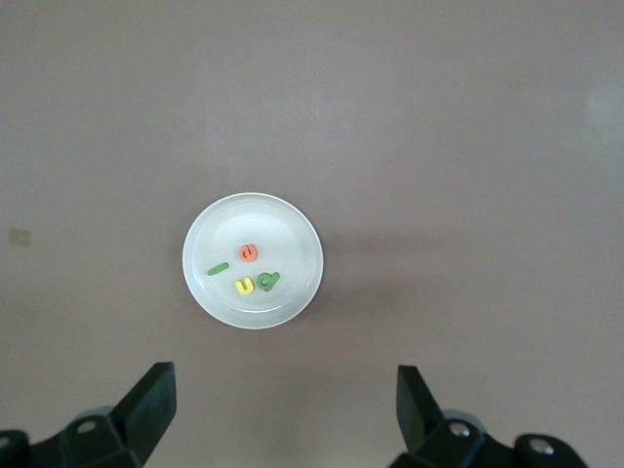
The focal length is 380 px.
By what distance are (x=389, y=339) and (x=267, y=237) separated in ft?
0.802

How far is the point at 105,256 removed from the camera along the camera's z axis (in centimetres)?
55.3

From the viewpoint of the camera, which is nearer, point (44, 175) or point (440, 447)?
point (440, 447)

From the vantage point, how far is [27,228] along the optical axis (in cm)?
54.3

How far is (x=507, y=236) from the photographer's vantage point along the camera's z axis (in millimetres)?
560

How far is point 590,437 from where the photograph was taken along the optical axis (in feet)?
2.002

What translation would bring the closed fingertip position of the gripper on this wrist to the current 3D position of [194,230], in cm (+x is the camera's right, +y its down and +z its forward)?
(-15.8, -6.7, 36.7)

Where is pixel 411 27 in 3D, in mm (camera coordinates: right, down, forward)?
(133, -283, 510)

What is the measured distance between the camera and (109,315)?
56.8 centimetres

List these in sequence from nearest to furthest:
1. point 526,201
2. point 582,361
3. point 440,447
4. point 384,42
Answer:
point 440,447, point 384,42, point 526,201, point 582,361

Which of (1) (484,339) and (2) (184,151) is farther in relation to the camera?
(1) (484,339)

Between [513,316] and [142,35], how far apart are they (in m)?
0.672

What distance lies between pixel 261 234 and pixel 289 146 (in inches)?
5.18

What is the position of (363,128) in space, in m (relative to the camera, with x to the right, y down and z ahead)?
(0.069, -0.151, 0.530)

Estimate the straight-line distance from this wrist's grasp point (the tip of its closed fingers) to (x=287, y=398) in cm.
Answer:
47.5

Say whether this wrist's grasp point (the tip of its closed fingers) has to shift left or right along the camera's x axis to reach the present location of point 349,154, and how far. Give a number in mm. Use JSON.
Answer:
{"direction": "right", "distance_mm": 61}

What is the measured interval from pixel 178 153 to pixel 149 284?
19.8cm

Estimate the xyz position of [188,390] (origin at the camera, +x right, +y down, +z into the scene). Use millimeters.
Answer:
(-198, 244, 589)

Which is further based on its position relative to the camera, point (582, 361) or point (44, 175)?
point (582, 361)

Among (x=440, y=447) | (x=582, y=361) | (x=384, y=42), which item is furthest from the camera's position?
(x=582, y=361)

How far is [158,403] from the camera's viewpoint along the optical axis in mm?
133

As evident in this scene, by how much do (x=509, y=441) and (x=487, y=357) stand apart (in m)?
0.153

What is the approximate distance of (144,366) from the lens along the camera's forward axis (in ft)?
1.908

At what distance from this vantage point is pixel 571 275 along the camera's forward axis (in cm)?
57.1

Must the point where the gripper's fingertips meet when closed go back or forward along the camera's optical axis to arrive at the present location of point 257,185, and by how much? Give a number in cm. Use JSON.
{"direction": "forward", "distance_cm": 37.7}

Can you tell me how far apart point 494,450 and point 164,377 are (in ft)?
0.362

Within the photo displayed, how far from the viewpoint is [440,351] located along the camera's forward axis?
58.5cm
